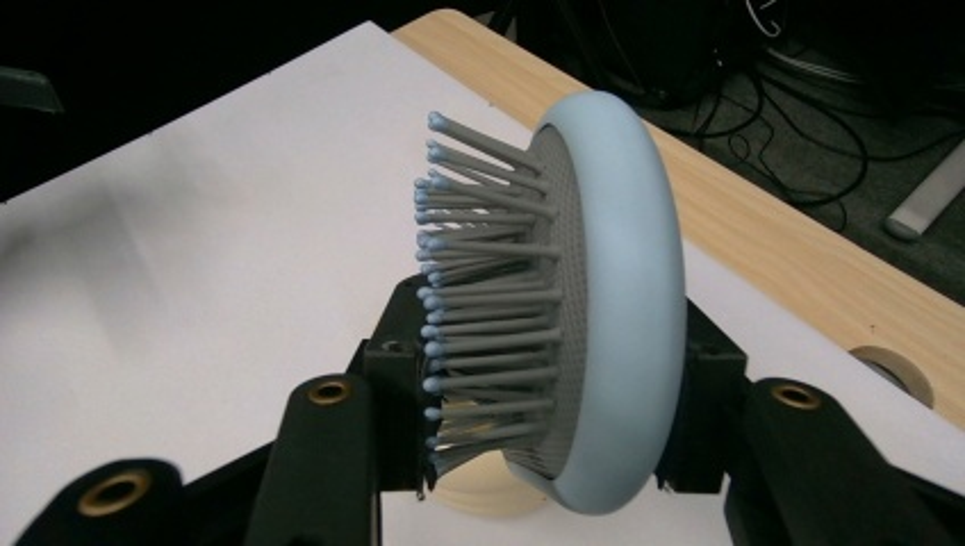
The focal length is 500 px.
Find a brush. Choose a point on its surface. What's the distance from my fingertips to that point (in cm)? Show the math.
Where the fingertips would meet: at (521, 301), depth: about 11.2 cm
Brush: at (551, 255), depth: about 7.9 cm
Ahead = object depth - fingertip depth = 7.9 - 11.2 = -3.3 cm
Right of the fingertips: about 0.2 cm
Down from the fingertips: about -0.9 cm
Total distance = sqrt(ahead^2 + right^2 + down^2) = sqrt((-3.3)^2 + 0.2^2 + (-0.9)^2) = 3.4 cm
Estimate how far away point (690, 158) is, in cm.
41.2
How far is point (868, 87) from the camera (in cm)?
138.7
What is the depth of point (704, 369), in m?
0.07
